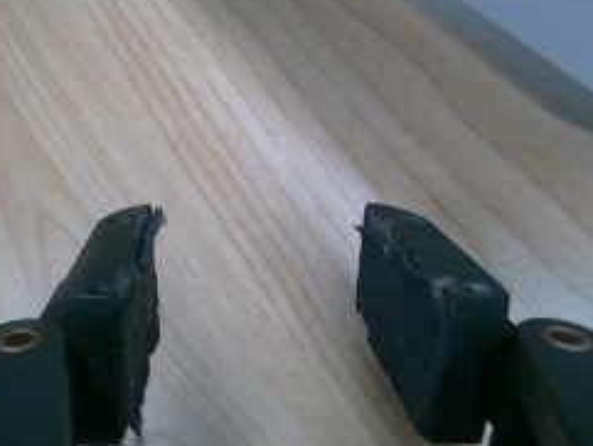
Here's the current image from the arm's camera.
Of the spot at pixel (421,144) and the spot at pixel (104,370), the shallower in depth is the spot at pixel (104,370).
The photo places the spot at pixel (394,178) at a depth of 14.0 cm.
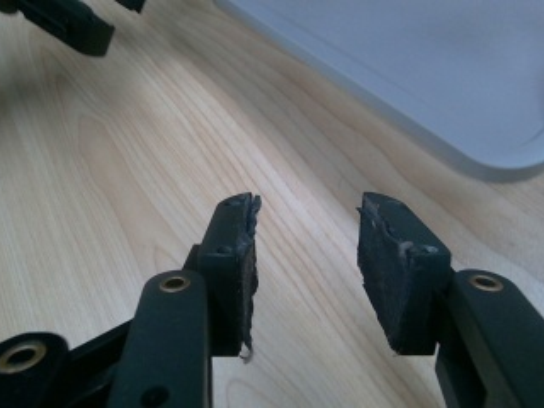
Of the spot at pixel (398,267) and the spot at pixel (381,72), the shallower in depth is the spot at pixel (398,267).
The photo places the spot at pixel (45,140) at a depth of 25.9 cm.
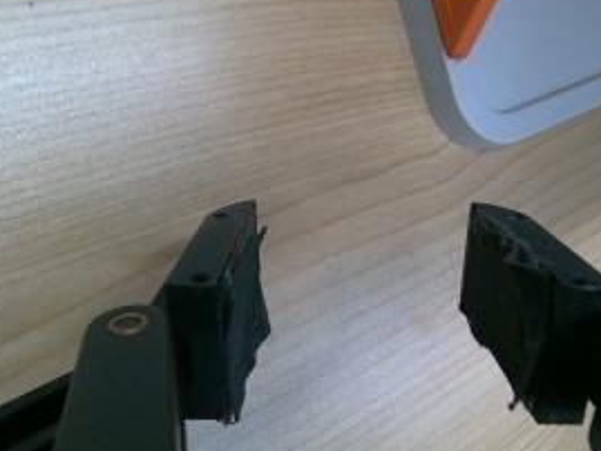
Of the spot at pixel (97,146) and the spot at pixel (539,336), the shallower in depth is the spot at pixel (539,336).
The photo places the spot at pixel (280,139) at a depth of 13.2 cm.
